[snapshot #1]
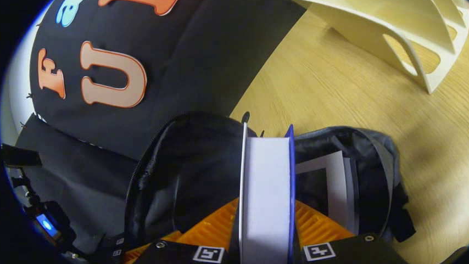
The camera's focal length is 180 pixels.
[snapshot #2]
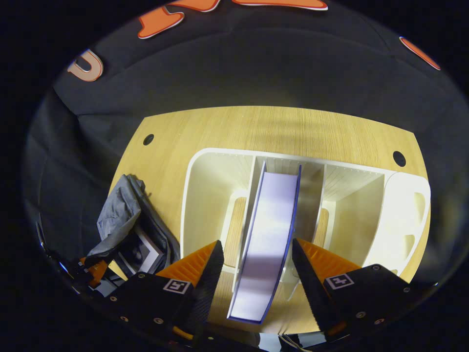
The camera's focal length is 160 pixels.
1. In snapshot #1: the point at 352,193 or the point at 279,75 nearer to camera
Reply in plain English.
The point at 352,193, by the look of it.
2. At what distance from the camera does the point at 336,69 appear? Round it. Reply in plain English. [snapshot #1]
Its depth is about 29 cm.
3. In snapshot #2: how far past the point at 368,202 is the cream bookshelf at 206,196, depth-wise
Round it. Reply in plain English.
About 9 cm further away.
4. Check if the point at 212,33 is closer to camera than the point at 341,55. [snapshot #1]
no
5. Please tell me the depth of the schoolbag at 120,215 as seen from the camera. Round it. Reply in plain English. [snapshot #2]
The depth is 36 cm.
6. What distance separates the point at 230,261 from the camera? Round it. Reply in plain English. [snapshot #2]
It's 30 cm away.
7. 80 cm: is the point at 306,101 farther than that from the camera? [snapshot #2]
no
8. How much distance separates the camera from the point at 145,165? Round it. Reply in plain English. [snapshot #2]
Looks like 50 cm.
